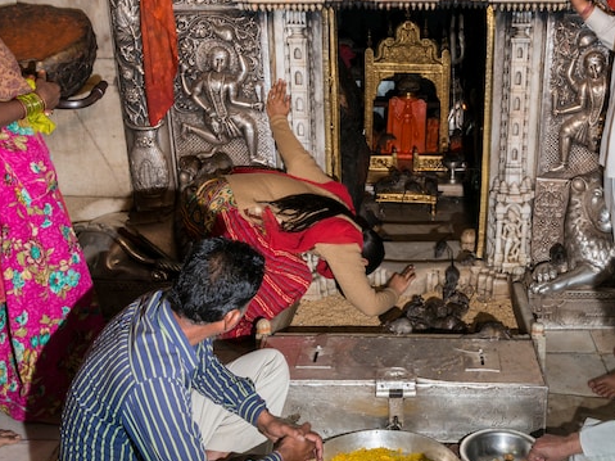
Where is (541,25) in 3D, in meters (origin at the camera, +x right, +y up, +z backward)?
(1.34, 1.18, -4.50)

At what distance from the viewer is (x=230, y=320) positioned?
8.15 feet

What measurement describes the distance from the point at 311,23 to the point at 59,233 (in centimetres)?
194

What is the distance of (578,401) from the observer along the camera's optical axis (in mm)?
3852

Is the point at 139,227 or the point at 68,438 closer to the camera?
the point at 68,438

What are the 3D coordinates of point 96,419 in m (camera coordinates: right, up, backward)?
(-0.66, -0.60, -2.62)

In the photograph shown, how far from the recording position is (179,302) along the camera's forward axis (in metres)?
2.43

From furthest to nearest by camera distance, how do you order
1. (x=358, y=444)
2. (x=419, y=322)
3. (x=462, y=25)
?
(x=462, y=25), (x=419, y=322), (x=358, y=444)

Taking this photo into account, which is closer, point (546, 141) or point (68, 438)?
point (68, 438)

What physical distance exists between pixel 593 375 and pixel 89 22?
355 centimetres

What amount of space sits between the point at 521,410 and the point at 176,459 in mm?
1640

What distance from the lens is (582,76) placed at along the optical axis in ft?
15.0

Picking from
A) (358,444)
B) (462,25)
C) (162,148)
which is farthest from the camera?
(462,25)

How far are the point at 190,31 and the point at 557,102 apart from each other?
2.22 m

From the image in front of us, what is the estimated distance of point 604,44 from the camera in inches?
172

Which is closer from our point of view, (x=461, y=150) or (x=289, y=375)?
(x=289, y=375)

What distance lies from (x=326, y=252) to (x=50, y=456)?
154 cm

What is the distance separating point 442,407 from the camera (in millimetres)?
3507

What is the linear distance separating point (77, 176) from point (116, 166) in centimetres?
28

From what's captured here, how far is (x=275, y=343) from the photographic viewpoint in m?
3.82

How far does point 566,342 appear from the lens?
4465mm

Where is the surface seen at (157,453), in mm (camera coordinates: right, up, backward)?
(-449, -678, -2482)

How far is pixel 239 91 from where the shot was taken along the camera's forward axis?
4.94 m
